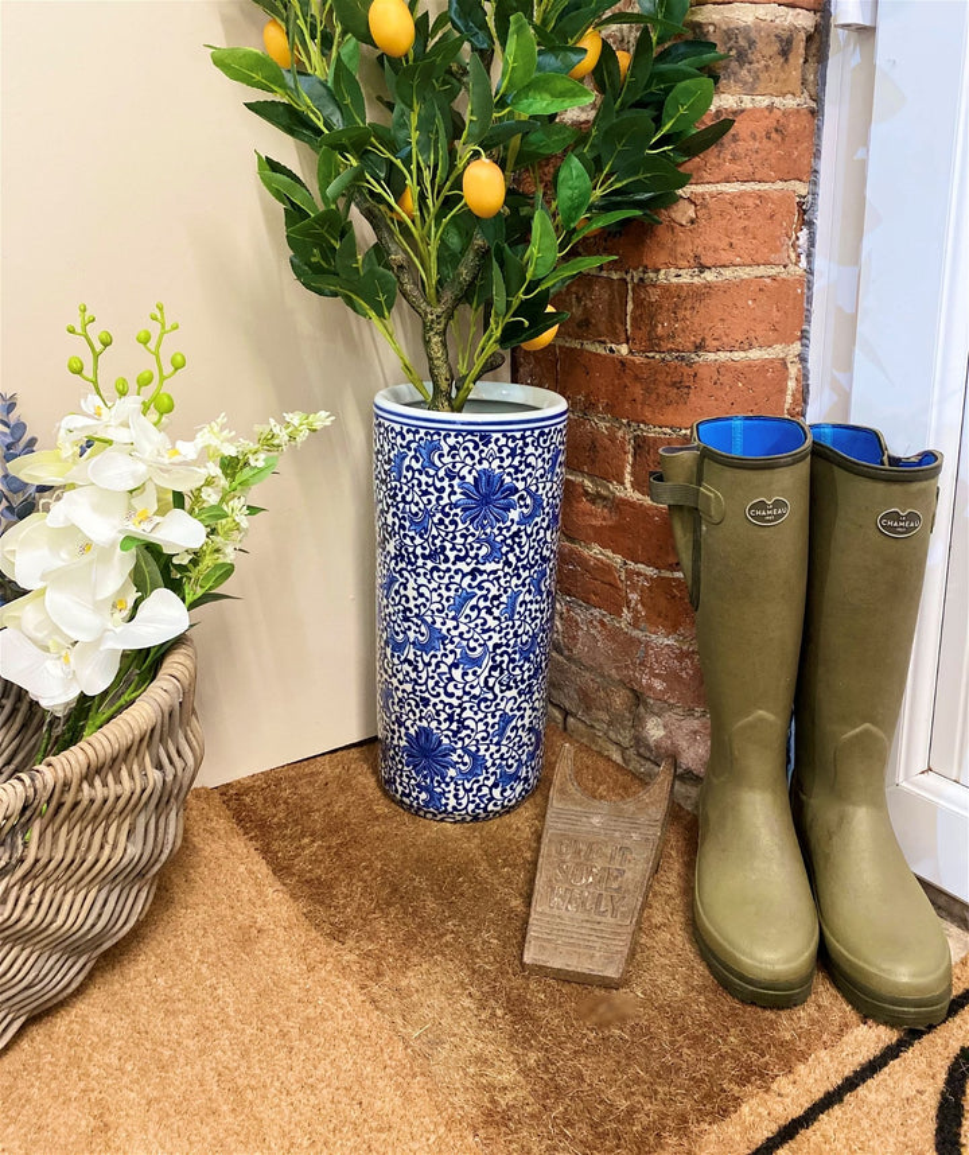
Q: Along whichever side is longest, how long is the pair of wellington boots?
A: roughly 42.4 centimetres
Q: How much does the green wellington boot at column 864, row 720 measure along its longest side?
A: roughly 41.6 centimetres
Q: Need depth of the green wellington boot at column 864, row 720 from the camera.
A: roughly 110.8 centimetres
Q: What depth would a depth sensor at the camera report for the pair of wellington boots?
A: roughly 110.6 centimetres
